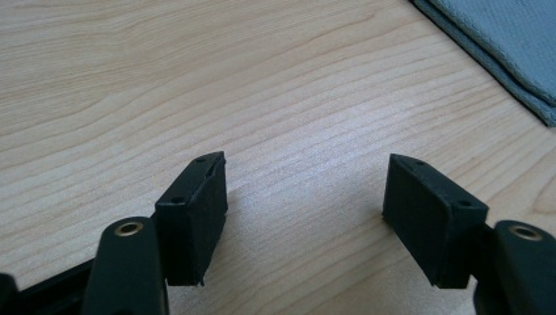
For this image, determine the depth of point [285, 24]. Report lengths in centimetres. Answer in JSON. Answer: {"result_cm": 16.3}
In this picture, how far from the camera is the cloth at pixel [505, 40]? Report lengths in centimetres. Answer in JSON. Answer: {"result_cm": 15.3}
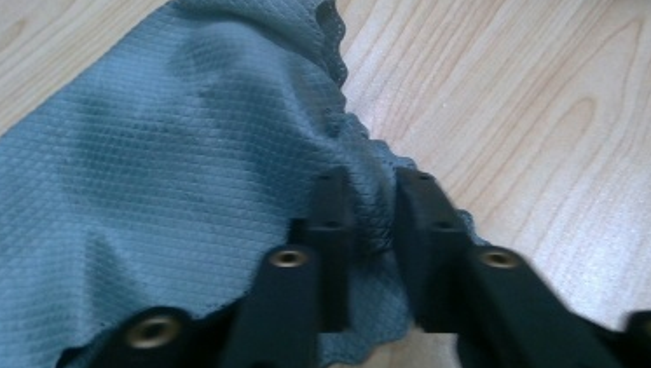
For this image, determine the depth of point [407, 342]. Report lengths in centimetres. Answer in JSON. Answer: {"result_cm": 9.6}
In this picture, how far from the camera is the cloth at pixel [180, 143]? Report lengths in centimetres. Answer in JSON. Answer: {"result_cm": 11.1}
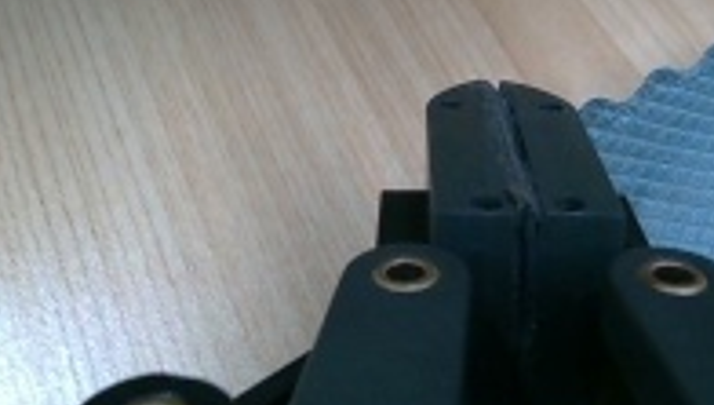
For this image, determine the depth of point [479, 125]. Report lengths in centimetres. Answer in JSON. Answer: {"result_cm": 9.5}
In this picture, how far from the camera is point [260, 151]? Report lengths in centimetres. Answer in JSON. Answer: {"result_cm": 13.7}
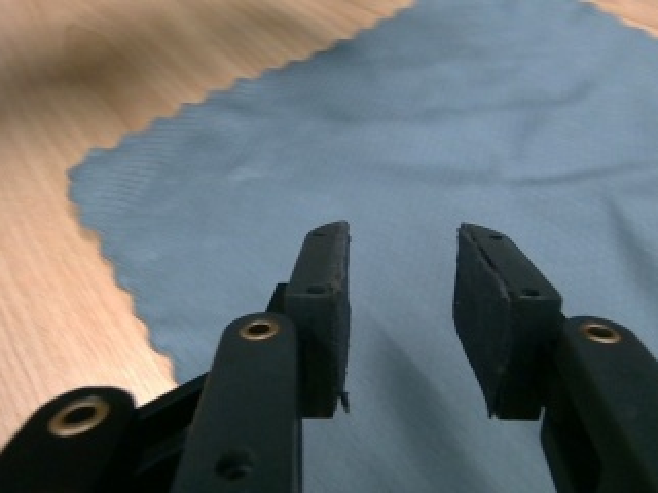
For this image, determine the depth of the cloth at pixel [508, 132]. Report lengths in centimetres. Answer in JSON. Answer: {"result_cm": 17.6}
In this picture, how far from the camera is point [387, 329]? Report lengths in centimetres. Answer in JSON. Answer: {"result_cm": 13.5}
